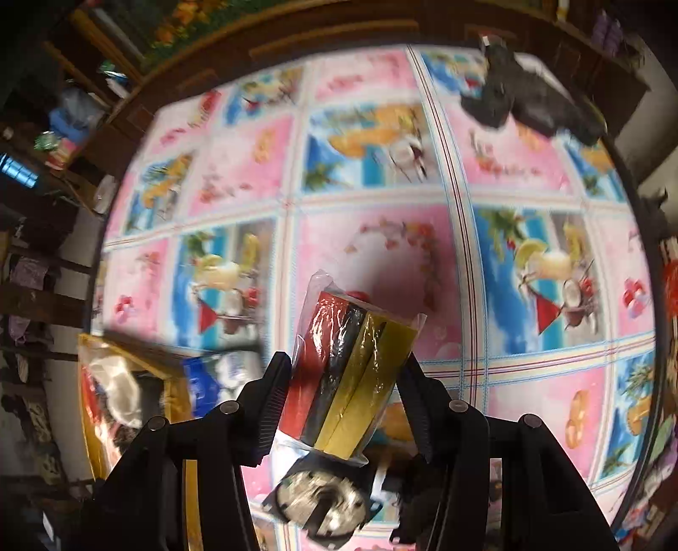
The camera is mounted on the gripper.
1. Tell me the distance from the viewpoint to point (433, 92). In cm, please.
23.3
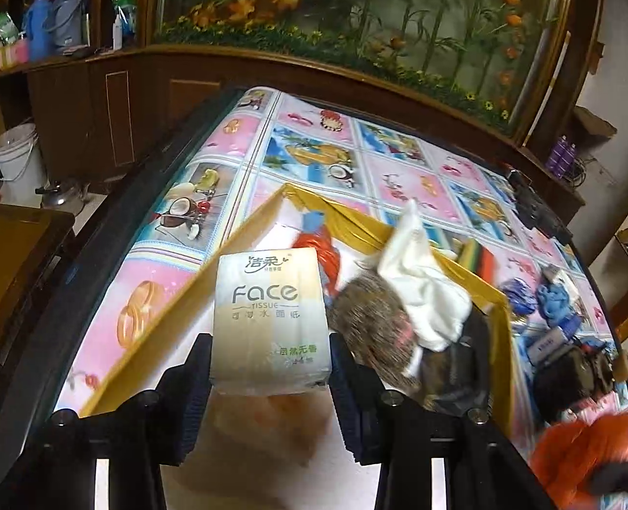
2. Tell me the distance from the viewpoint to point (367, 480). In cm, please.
13.7
